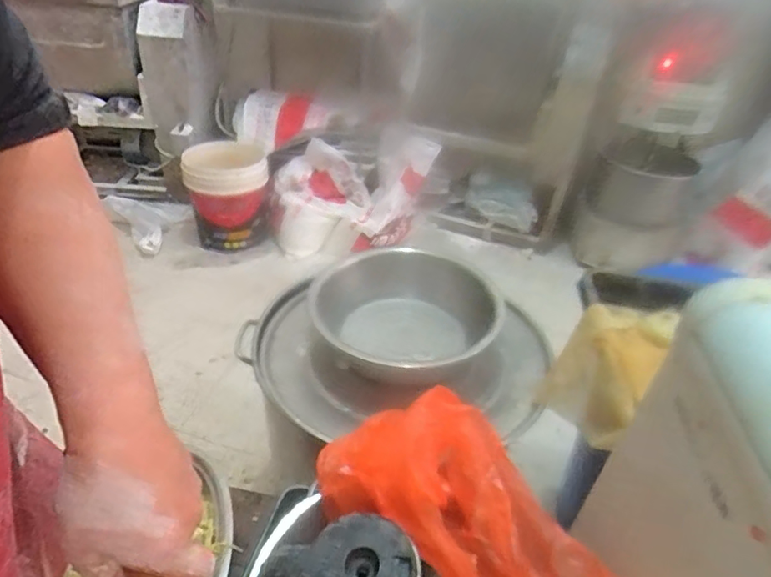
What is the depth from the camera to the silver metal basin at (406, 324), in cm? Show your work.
Edges: (307, 312), (504, 312)
Actual span parallel to the image plane ≈ 34.3 cm
Span in pixels = 504 − 307 = 197 px
Focal length ≈ 510 px
Distance = focal length × actual span / span in pixels = 510 × 34.3 / 197 = 88.8 cm
